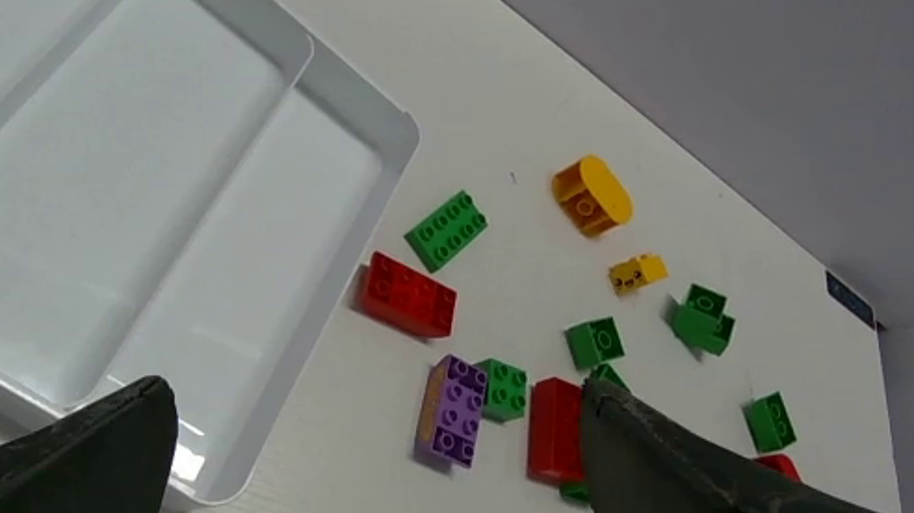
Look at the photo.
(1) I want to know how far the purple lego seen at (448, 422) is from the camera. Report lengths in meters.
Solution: 0.431 meters
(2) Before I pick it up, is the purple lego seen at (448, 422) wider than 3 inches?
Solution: No
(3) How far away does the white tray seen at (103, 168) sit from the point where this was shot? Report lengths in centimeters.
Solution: 37.3 centimeters
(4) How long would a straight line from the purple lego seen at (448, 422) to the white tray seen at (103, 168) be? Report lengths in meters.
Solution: 0.236 meters
